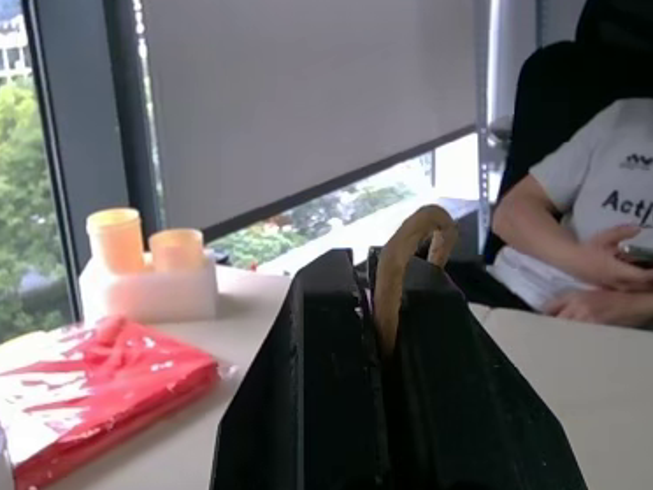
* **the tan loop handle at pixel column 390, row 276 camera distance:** 3.0 in
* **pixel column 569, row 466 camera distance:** 2.6 in
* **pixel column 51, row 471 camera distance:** 19.3 in
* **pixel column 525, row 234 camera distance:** 41.1 in
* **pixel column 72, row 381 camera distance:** 22.4 in
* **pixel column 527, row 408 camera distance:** 2.7 in
